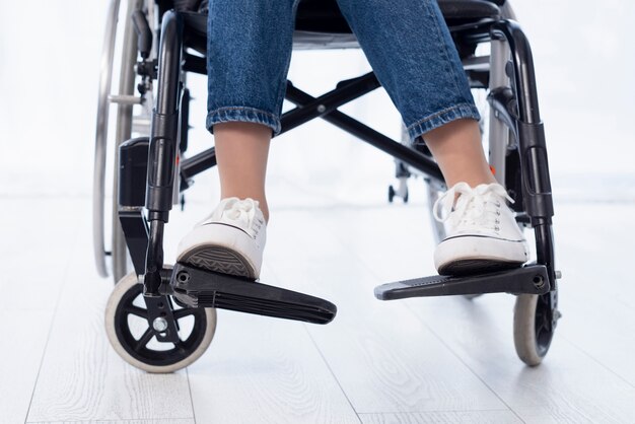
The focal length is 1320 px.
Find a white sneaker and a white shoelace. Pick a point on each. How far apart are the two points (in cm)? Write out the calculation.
White sneaker: pixel (478, 231), depth: about 196.6 cm
White shoelace: pixel (471, 206), depth: about 201.5 cm
Gap across the image: about 3.8 cm
Depth gap = 201.5 - 196.6 = 4.9 cm
Total distance = sqrt(gap across the image^2 + depth gap^2) = sqrt(3.8^2 + 4.9^2) = 6.2 cm
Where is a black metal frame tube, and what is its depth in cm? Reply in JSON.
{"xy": [162, 149], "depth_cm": 204.0}
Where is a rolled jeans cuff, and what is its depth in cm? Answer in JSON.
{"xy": [242, 118], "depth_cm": 203.1}
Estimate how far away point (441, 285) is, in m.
1.949
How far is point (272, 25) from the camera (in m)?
2.059
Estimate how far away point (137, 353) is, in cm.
228.5
